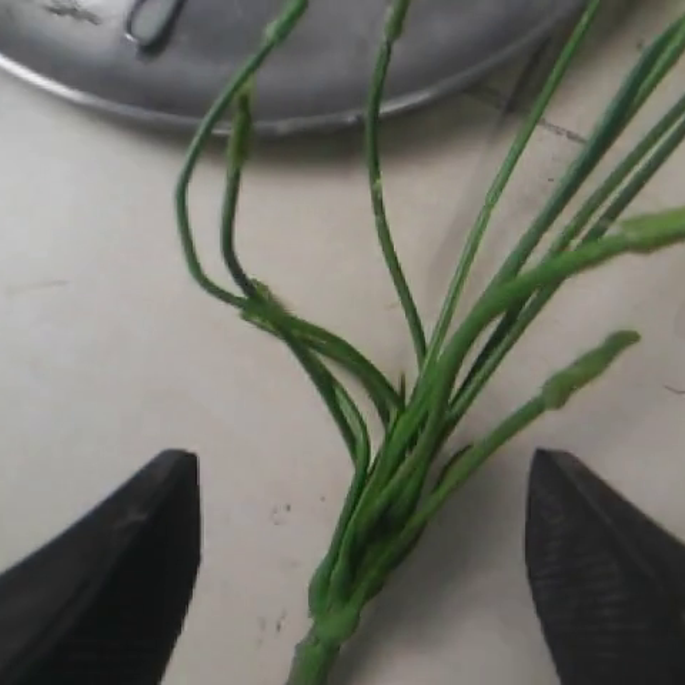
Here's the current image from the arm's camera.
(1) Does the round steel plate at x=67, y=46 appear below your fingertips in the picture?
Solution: no
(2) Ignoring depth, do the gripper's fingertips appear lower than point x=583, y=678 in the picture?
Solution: no
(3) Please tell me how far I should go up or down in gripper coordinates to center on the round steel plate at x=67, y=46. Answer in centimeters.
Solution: 7.3 cm up
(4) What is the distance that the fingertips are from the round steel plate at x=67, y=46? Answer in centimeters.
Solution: about 17.0 cm
